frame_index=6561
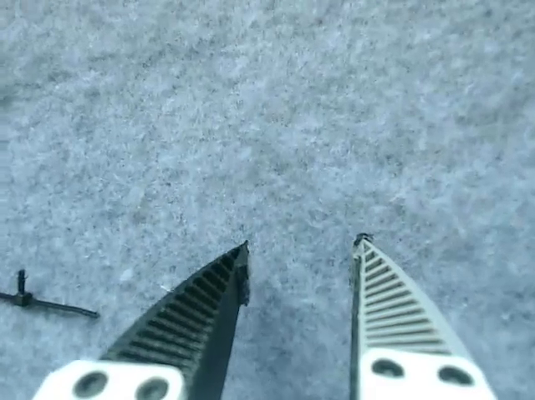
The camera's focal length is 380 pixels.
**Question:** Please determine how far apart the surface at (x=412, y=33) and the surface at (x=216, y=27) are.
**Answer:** That's roughly 0.074 metres.

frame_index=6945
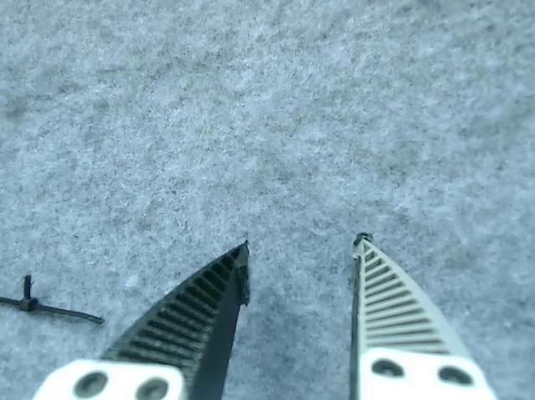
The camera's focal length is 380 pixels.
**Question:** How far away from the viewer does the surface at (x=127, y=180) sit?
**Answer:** Somewhere near 0.153 metres.

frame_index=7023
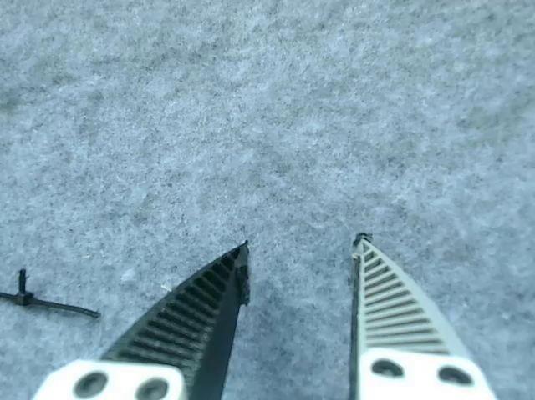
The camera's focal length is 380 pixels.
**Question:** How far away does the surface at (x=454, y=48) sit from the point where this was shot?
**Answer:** The depth is 0.131 metres.

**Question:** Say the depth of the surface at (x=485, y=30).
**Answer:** It's about 0.129 metres away.

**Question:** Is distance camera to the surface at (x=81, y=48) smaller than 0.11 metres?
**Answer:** no

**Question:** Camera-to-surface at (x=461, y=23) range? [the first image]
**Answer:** 0.130 metres.

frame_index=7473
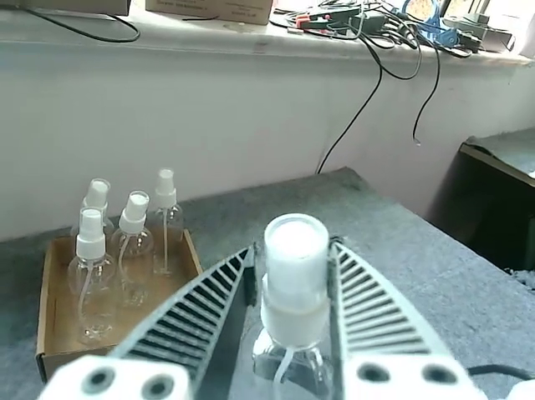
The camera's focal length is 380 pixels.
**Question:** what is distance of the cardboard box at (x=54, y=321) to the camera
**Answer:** Around 0.350 metres.

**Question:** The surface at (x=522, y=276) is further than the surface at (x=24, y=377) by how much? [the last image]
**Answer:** Just about 0.469 metres.

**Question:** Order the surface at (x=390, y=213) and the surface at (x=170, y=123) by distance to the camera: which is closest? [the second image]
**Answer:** The surface at (x=390, y=213) is in front.

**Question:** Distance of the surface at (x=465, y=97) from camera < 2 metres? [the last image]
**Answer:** yes

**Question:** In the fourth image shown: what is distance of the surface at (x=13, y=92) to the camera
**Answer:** The depth is 0.381 metres.

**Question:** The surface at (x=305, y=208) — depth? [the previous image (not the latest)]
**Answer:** It's about 0.132 metres away.

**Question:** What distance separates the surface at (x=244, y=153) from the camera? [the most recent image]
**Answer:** 0.615 metres from the camera.

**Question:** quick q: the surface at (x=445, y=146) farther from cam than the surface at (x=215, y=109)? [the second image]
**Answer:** no

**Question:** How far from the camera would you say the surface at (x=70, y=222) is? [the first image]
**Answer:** Around 0.152 metres.

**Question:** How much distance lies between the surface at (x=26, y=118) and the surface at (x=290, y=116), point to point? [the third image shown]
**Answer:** 0.119 metres

